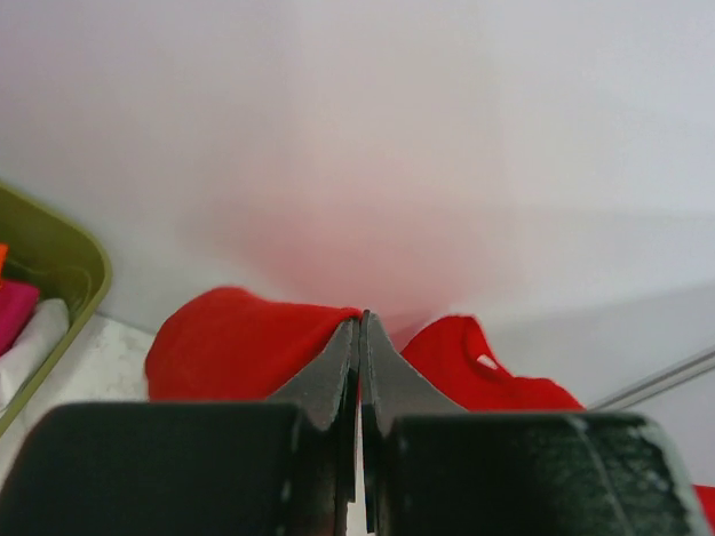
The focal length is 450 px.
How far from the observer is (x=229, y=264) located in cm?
61.2

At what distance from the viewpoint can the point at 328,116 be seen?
0.470 metres

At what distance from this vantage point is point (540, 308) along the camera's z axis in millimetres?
697

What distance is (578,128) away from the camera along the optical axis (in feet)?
1.601

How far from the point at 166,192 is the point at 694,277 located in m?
0.750

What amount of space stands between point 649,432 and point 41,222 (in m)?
0.630

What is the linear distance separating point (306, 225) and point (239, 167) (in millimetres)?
110

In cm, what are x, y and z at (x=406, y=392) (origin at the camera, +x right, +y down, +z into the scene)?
(0.9, 2.3, 8.3)

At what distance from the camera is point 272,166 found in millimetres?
510

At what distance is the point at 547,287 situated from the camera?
66.6 cm

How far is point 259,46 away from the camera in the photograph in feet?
1.375

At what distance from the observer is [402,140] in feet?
1.613

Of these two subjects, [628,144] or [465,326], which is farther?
[465,326]

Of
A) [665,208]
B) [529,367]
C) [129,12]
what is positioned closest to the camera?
[129,12]

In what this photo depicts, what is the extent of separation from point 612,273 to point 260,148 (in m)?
0.526

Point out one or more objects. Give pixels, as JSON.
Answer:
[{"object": "red cloth", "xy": [238, 349]}]

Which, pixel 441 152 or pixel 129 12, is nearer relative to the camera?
pixel 129 12

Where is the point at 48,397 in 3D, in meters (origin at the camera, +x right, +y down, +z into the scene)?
(-0.388, 0.162, 0.562)
